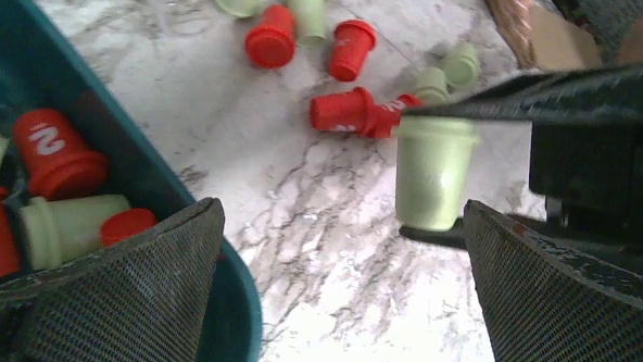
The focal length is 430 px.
Query: Swiping the red pod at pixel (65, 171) away from the gripper: left or right, from the camera's view?
Result: left
Query: Which sideways error, left or right from the camera's view, does the red pod have when the gripper is the reference?
Result: left
